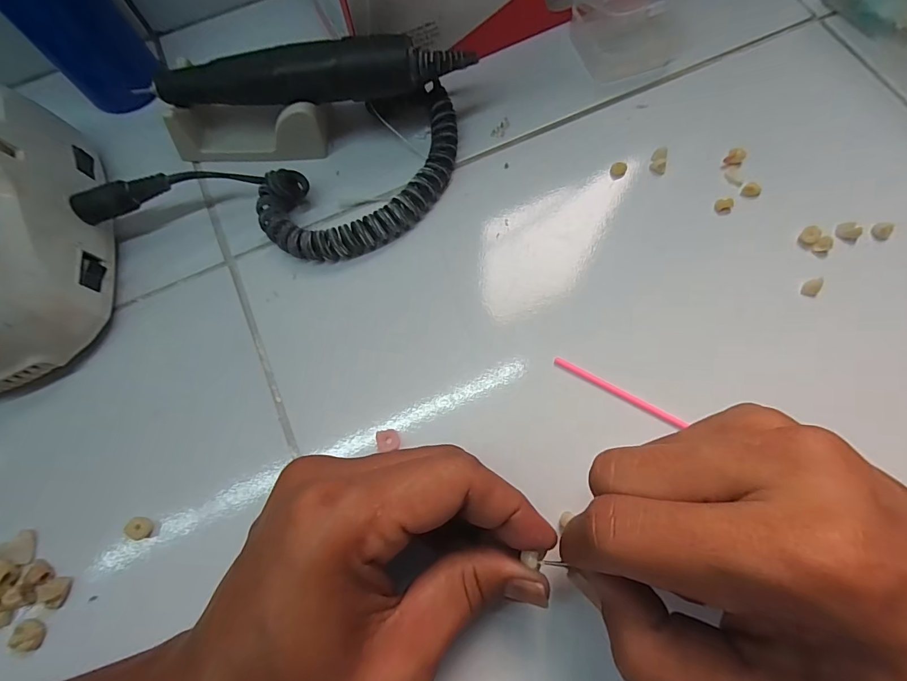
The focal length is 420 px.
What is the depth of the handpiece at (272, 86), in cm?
23.2
